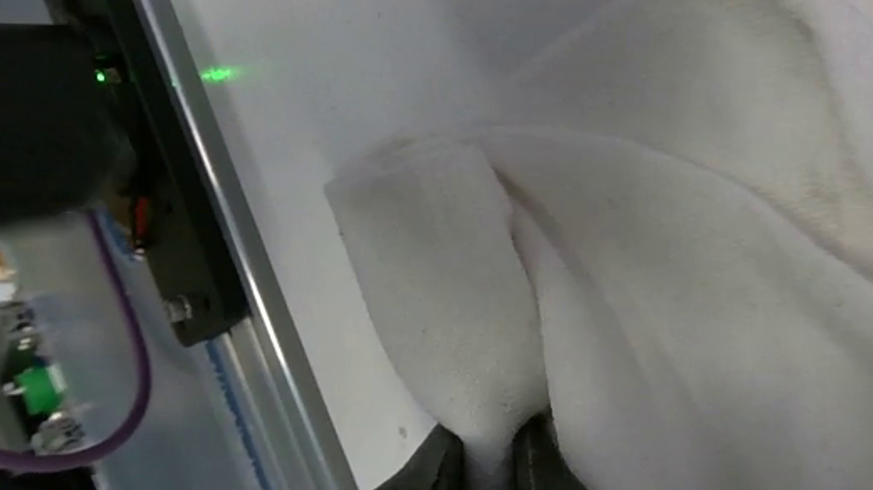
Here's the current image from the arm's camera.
Check: the aluminium rail at (245,281) lies to the left of the end effector? Yes or no? Yes
What distance separates the aluminium rail at (245,281) from the camera? Reply in plain English. The depth is 249 millimetres.
Work out how far the gripper fingertips are from the plain white sock at (724,281). Reply in plain English. roughly 63 millimetres
